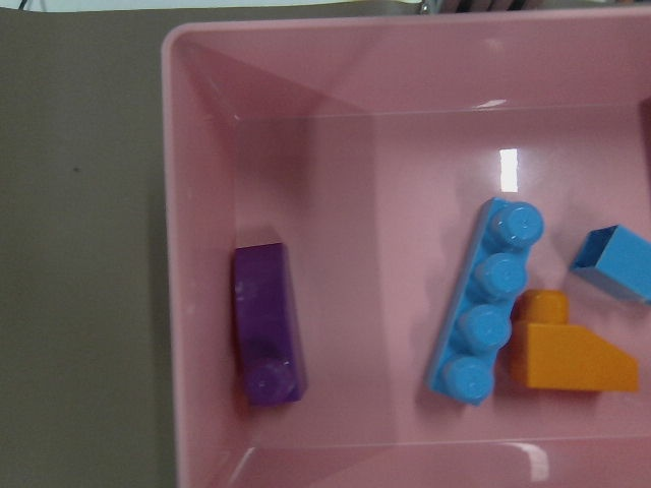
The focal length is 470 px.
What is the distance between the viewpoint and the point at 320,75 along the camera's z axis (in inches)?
10.66

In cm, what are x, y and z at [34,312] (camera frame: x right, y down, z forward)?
(-19.9, 4.5, 32.2)

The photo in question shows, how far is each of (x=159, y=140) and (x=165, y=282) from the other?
0.323 feet

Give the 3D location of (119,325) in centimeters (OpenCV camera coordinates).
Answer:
(-13.9, 5.3, 31.9)

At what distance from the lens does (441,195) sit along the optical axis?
0.317 meters

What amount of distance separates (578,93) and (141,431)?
14.17 inches

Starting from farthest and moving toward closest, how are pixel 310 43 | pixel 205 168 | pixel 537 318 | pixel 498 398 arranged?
1. pixel 498 398
2. pixel 537 318
3. pixel 205 168
4. pixel 310 43

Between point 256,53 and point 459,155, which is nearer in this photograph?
point 256,53

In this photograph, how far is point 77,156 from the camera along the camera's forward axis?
330mm

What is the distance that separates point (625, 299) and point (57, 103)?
404 mm

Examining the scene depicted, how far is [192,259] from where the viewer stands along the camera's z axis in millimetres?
234

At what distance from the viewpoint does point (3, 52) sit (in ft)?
1.110

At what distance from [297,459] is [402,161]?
8.01 inches

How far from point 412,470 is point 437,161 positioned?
195 mm

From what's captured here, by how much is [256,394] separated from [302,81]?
0.593 feet

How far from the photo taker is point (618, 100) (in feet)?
1.032

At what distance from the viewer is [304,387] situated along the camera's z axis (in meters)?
0.292

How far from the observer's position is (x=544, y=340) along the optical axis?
27.8cm

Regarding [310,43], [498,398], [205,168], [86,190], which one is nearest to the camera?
[310,43]

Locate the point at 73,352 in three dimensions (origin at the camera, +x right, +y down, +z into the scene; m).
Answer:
(-0.170, 0.071, 0.319)

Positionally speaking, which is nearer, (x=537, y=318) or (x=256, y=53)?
(x=256, y=53)

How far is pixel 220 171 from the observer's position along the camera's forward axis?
29.0cm
